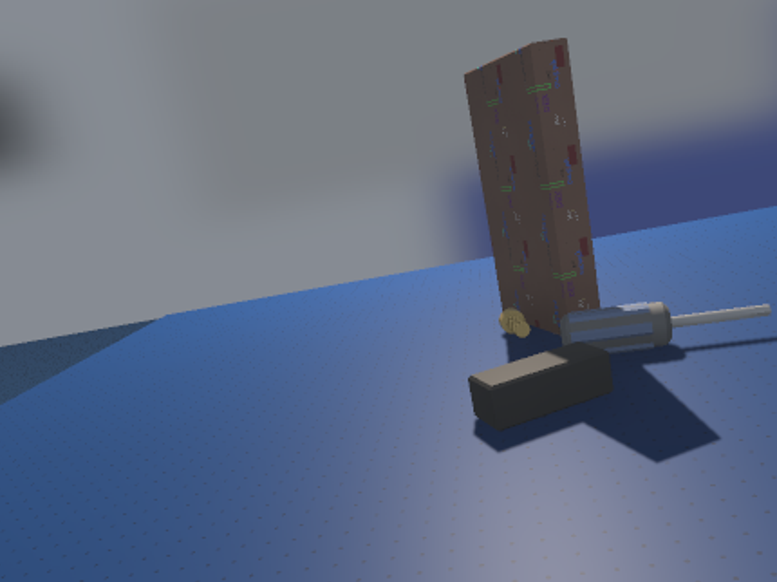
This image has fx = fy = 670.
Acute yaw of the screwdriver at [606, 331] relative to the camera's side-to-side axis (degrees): 14
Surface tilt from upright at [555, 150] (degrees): 0
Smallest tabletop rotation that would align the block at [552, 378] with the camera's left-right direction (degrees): 18
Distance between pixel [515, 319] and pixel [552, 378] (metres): 0.130
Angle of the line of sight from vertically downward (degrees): 80
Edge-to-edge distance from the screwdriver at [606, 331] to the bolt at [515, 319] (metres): 0.038
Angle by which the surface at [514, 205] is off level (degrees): 90
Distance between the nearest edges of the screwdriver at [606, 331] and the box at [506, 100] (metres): 0.020
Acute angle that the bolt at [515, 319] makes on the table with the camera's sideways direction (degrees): 86
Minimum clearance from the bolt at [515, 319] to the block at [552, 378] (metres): 0.087
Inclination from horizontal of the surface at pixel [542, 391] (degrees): 90
